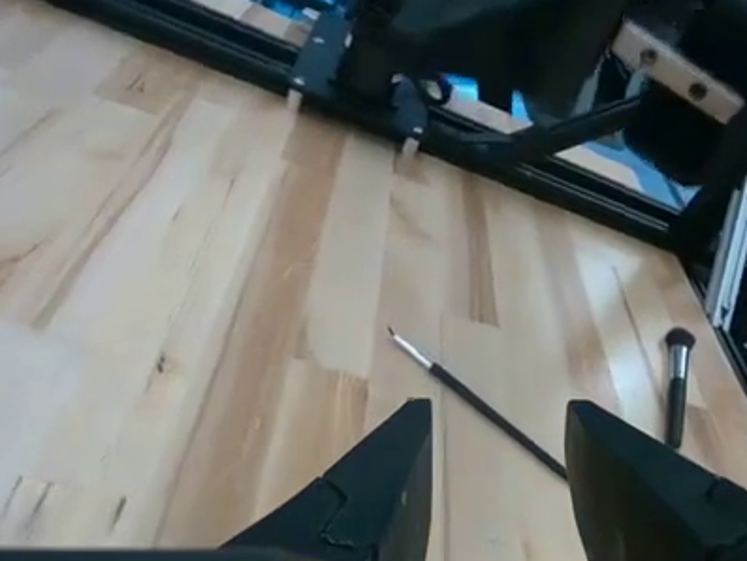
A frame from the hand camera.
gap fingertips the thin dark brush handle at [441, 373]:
255 millimeters
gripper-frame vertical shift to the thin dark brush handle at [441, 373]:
down by 96 millimeters
